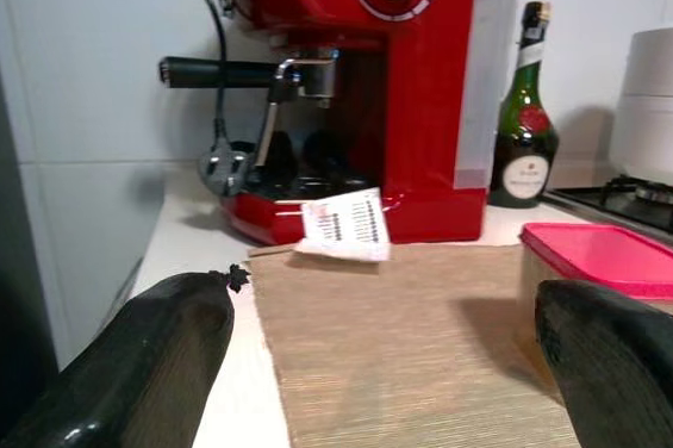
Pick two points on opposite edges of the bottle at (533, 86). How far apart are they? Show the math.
Actual span ~ 23.4 cm
Endpoints: (518, 207), (544, 2)
Span in pixels = sqrt((544 - 518)**2 + (207 - 2)**2) = 207 px
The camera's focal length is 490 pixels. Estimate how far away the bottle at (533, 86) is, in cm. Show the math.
Depth = focal length * actual span / span in pixels = 490 * 23.4 / 207 = 55.4 cm
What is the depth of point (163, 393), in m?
0.067
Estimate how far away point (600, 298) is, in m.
0.082
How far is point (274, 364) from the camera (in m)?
0.248
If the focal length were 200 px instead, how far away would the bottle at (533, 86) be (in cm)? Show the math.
Depth = focal length * actual span / span in pixels = 200 * 23.4 / 207 = 22.6 cm
